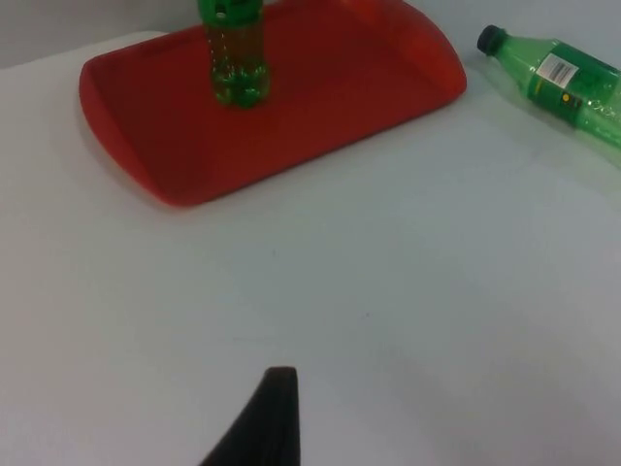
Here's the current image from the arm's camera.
Farther one, the surface at 514,231 or the surface at 354,31? -> the surface at 354,31
Between the surface at 402,301 and the surface at 56,39, which is further from where the shot was taken? -> the surface at 56,39
does the surface at 301,30 exceed 300 millimetres in distance from the camera
True or false? -> true
Would you say the surface at 152,102 sits under 1100 millimetres away from the camera? True or false? -> true
How far apart are the surface at 514,231 and the surface at 56,39 in real space, point to point in millimetres? -> 536 millimetres
What is the Euclidean distance between the surface at 354,31 and the surface at 301,30 in millimetres? -> 63 millimetres
The surface at 325,96: more than 300 millimetres from the lens or not? True or false? -> true
